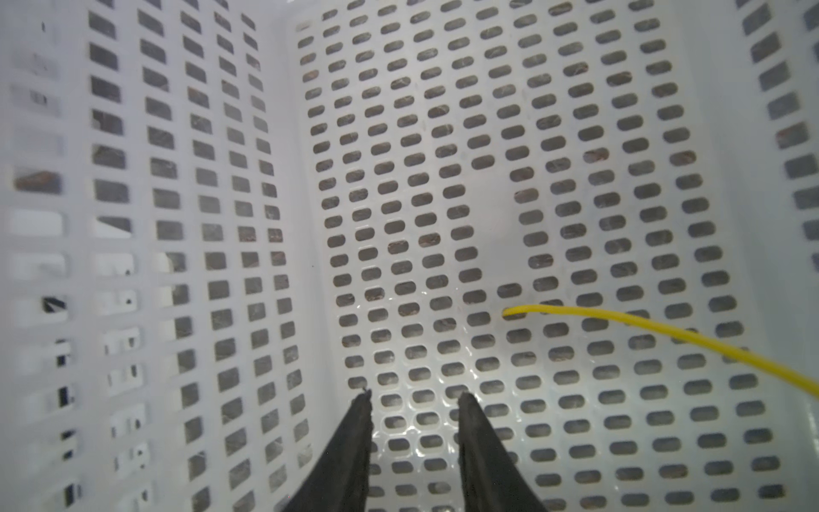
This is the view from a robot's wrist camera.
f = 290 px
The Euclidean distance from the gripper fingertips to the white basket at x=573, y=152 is twelve centimetres.
